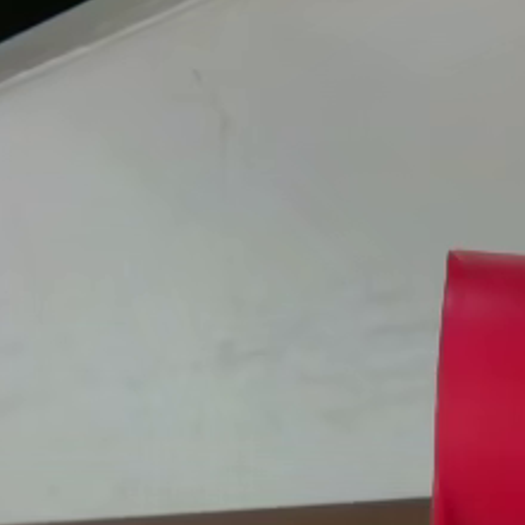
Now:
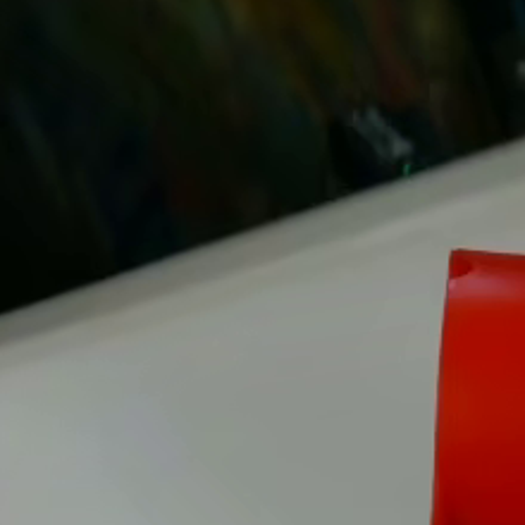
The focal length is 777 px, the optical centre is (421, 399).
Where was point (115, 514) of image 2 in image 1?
[135, 257]
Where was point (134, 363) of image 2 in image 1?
[138, 81]
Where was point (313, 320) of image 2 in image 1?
[331, 15]
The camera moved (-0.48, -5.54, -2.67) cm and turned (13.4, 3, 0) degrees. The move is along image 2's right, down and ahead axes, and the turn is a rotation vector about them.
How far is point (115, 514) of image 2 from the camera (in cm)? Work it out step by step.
Match in image 1: (135, 257)
Lens distortion: small
Without the rotation = (135, 257) rotated by (-13.4, -3, 0) degrees = (92, 439)
Parallax in y = 439 - 514 = -75 px
Pixels from centre = 439 - 399 = 40 px
Depth = (focal length * move down - pixels from centre * move ahead) / parallax = (777 * (-5.54) - 40 * (-2.67)) / (-75) = (-4304.58 - (-106.8)) / (-75) = -4197.78 / (-75) = 56.0 cm
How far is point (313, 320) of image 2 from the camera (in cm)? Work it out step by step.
Match in image 1: (331, 15)
Lens distortion: small
Without the rotation = (331, 15) rotated by (-13.4, -3, 0) degrees = (298, 219)
Parallax in y = 219 - 320 = -101 px
Pixels from centre = 219 - 399 = -180 px
Depth = (focal length * move down - pixels from centre * move ahead) / parallax = (777 * (-5.54) - (-180) * (-2.67)) / (-101) = (-4304.58 - 480.6) / (-101) = -4785.18 / (-101) = 47.4 cm
